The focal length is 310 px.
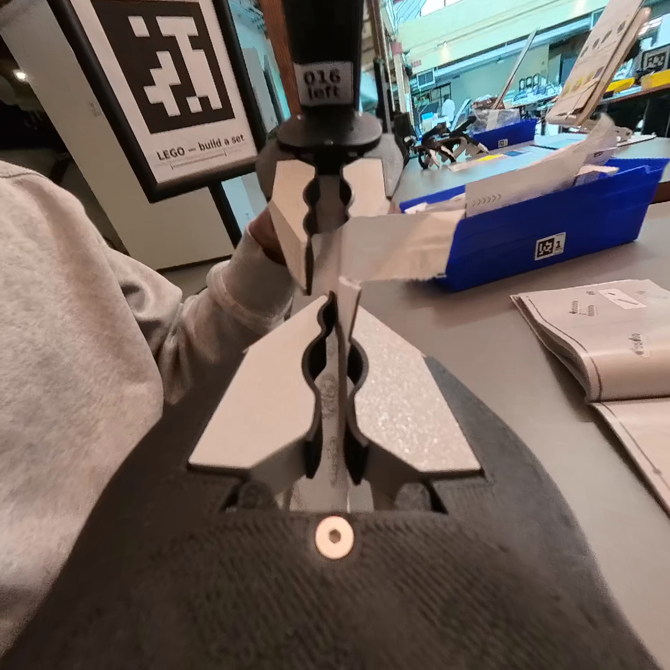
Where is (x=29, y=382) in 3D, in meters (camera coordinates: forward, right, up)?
(0.244, -0.238, -0.036)

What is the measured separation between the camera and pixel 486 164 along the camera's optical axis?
1.16 meters

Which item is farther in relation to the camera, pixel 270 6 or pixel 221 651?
pixel 270 6

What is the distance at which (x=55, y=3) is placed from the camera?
0.36 m

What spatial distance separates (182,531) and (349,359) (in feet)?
0.22

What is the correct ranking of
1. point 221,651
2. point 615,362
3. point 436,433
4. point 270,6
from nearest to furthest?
1. point 221,651
2. point 436,433
3. point 615,362
4. point 270,6

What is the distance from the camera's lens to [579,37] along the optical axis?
454.6 centimetres

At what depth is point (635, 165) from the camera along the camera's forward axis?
409mm

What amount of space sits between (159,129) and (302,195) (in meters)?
0.44

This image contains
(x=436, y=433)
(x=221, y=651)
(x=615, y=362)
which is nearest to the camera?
(x=221, y=651)

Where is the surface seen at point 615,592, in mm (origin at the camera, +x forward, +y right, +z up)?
(152, 133, -121)

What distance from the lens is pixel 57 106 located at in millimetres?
3666

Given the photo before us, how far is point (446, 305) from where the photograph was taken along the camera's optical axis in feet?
1.35

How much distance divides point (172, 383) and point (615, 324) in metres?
0.46

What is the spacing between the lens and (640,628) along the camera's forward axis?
0.14 m

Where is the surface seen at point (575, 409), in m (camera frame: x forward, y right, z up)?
(0.236, 0.182, -0.055)

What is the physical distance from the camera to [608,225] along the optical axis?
0.41m

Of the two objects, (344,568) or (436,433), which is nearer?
(344,568)

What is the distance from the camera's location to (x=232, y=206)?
403.9cm

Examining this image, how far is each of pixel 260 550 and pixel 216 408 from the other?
0.04m

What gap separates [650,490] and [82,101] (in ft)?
17.81

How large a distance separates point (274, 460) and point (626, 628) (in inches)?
2.38
